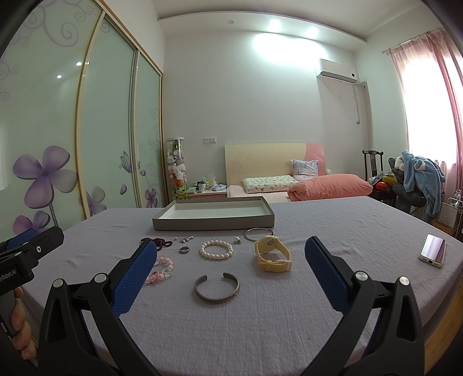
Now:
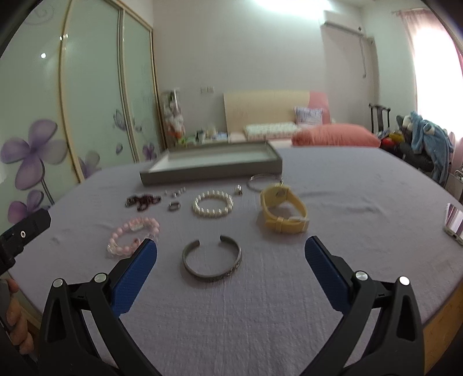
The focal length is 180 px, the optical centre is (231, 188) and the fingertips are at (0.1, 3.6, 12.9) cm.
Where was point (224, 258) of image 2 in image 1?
[226, 288]
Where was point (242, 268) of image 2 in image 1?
[240, 295]
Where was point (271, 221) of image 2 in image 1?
[263, 263]
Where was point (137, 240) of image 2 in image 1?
[155, 273]
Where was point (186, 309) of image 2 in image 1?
[198, 321]
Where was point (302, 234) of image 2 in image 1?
[287, 273]
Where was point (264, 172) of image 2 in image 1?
[258, 226]
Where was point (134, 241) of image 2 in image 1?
[153, 273]
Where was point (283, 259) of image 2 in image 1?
[271, 290]
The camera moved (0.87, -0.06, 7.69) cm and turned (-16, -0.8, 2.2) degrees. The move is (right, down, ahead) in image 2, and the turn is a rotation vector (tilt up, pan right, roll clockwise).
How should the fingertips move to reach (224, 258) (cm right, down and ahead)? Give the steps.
Same point in image 1: (226, 288)
Lens distortion: too large to triangulate
Depth by eye ≈ 19.2 cm
Right of the camera ≈ -0.7 cm
Down from the camera ≈ 8.0 cm
Offset = (right, down, depth) - fingertips = (-0.7, 8.0, 19.2) - (0.1, 3.6, 12.9) = (-0.8, 4.4, 6.3) cm
Between the fingers? no
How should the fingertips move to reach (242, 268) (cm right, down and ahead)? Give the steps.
Same point in image 1: (240, 295)
Lens distortion: too large to triangulate
Depth by eye ≈ 17.7 cm
Right of the camera ≈ 1.2 cm
Down from the camera ≈ 8.5 cm
Offset = (right, down, depth) - fingertips = (1.2, 8.5, 17.7) - (0.1, 3.6, 12.9) = (1.1, 4.9, 4.8) cm
Between the fingers? no
